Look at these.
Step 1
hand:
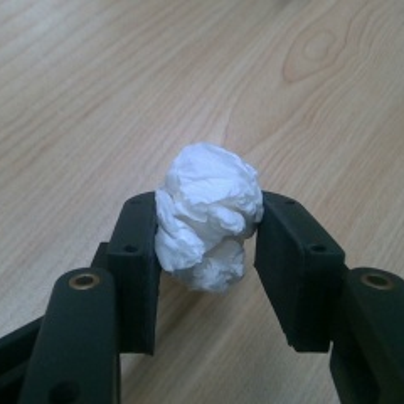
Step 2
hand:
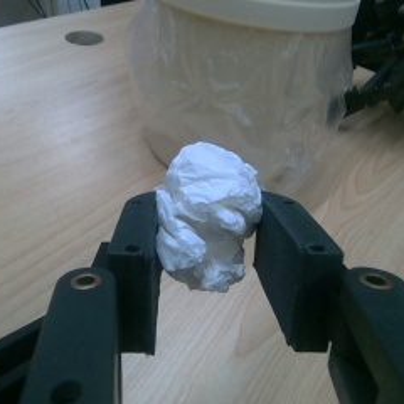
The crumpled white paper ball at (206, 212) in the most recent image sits 9.3 centimetres from the camera.
